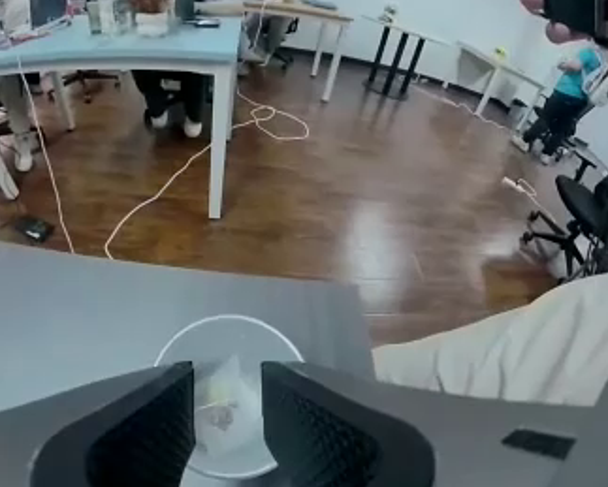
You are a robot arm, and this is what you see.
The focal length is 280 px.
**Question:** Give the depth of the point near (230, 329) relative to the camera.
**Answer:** 0.15 metres.

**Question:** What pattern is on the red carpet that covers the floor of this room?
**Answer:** The floor is brown wood, not red carpet.

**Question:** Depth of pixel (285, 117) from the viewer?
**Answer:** 2.03 metres.

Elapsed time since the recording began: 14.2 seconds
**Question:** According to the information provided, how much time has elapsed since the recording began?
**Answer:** 14.2 seconds

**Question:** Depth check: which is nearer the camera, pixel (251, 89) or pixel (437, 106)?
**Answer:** Pixel (251, 89).

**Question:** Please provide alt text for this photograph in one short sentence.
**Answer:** A gripper is positioned over a round white object in an office with several people in the background.

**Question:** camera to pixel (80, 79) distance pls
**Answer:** 1.68 metres.

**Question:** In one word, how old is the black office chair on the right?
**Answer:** Unknown

